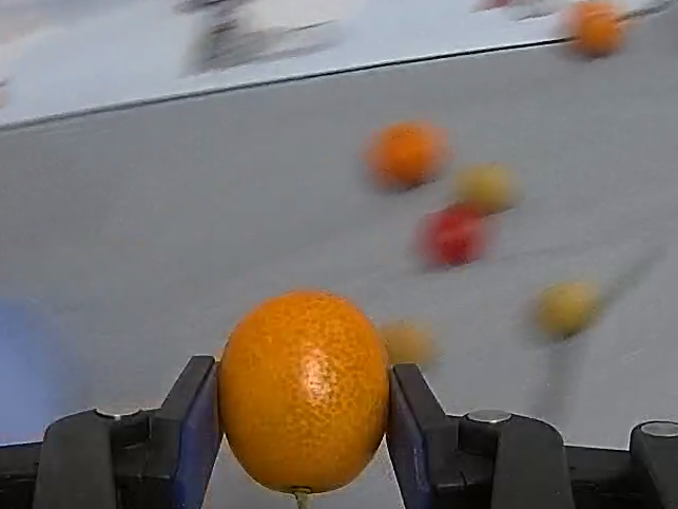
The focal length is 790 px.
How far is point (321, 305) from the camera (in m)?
0.139
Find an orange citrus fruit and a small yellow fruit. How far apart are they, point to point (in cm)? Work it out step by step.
Orange citrus fruit: pixel (304, 364), depth: about 12.9 cm
Small yellow fruit: pixel (567, 307), depth: about 34.5 cm
Offset across the image: about 12.2 cm
Depth offset = 34.5 - 12.9 = 21.6 cm
Total distance = sqrt(offset across the image^2 + depth offset^2) = sqrt(12.2^2 + 21.6^2) = 24.8 cm
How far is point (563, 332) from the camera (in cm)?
34.6
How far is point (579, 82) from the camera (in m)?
0.492
